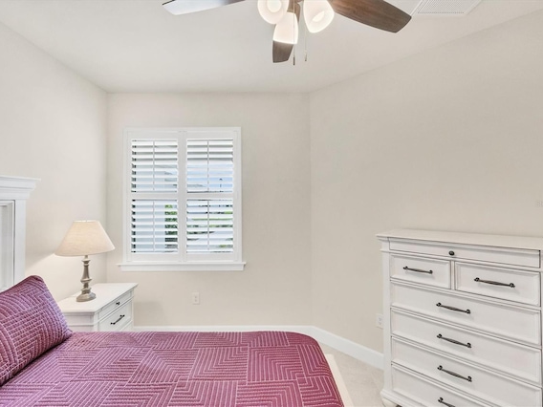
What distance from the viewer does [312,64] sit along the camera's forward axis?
2335 mm

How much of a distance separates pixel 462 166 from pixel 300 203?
141 centimetres

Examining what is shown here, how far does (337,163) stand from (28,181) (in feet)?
8.14

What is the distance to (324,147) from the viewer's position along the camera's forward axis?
2.80m

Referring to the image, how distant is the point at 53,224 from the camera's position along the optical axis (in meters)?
2.19

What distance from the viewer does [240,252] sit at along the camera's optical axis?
114 inches

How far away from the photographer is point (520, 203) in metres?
1.83

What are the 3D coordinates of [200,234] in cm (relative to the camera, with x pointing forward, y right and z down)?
(289, -76, 33)

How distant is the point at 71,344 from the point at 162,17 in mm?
1963

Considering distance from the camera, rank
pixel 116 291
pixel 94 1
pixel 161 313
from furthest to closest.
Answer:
pixel 161 313, pixel 116 291, pixel 94 1

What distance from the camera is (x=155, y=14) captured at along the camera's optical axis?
1693mm

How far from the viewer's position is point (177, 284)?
9.43 ft

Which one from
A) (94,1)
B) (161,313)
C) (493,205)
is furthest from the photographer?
(161,313)

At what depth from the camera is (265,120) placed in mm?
2905

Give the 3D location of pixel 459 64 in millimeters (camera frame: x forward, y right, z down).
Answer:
(2047, 1369, -1016)

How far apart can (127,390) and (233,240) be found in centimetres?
187

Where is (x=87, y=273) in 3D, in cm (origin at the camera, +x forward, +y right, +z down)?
(220, -150, 57)

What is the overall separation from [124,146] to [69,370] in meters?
2.26

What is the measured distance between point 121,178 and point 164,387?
93.0 inches

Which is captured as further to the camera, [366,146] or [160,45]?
[366,146]

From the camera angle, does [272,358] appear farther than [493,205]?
No

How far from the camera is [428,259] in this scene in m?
1.76

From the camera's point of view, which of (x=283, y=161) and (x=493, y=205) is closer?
(x=493, y=205)
